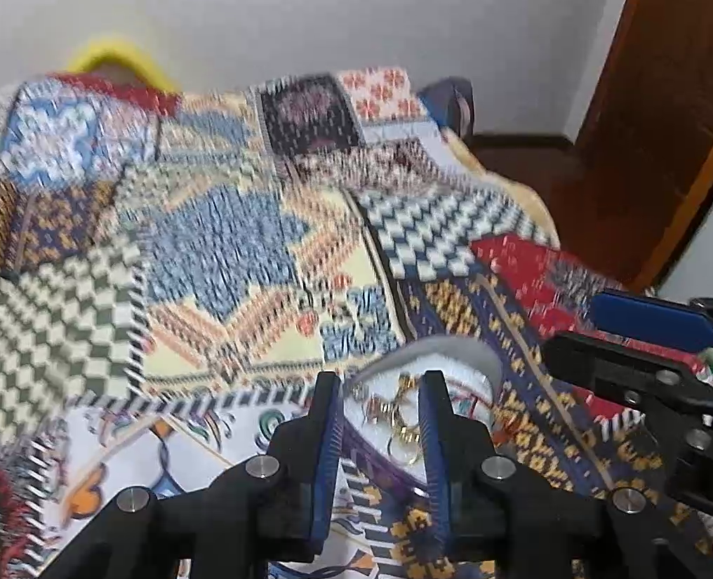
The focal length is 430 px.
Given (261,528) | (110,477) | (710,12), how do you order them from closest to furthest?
(261,528)
(110,477)
(710,12)

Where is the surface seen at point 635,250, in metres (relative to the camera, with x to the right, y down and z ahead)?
(1.147, -0.157, 1.511)

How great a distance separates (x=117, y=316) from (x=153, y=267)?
44 mm

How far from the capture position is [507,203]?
485 millimetres

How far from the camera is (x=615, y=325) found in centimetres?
15.2

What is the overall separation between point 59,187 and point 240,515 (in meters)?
0.47

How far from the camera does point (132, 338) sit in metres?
0.24

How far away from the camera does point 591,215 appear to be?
63.38 inches

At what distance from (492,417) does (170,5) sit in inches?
50.96

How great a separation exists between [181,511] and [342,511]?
0.500ft

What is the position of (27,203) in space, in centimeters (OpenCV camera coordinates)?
(-36.1, -8.9, 36.3)

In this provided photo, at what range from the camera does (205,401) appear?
0.23m

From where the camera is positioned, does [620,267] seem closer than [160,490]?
No

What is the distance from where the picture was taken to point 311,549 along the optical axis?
0.07 m

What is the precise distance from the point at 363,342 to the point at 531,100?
1.87 meters

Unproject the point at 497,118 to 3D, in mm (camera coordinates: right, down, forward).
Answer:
(613, -751, 1727)

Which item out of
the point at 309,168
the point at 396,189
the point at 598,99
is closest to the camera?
the point at 396,189

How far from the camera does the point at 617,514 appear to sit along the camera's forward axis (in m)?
0.06

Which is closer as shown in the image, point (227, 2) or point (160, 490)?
point (160, 490)

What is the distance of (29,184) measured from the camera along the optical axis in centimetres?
37.4

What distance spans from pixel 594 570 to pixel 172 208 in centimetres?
34.9

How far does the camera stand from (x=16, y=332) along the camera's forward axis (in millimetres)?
261

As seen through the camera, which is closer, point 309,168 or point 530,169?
point 309,168
